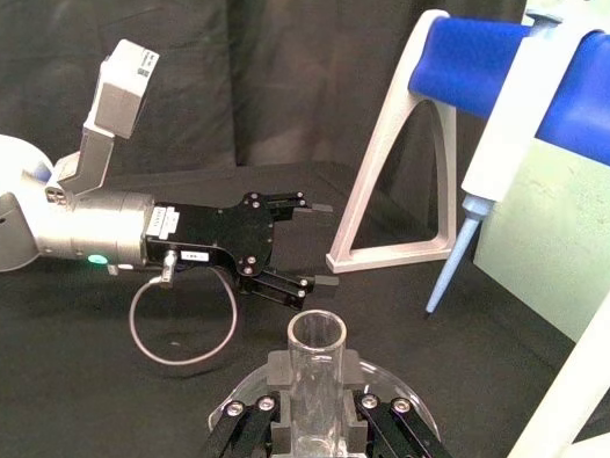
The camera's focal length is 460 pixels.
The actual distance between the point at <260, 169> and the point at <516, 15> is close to 498mm.
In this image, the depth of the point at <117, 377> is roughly 364mm.
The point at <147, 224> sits 341mm from the camera.
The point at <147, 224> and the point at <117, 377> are 131mm apart.
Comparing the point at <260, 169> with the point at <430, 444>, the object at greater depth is the point at <260, 169>.
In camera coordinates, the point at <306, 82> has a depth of 777mm.
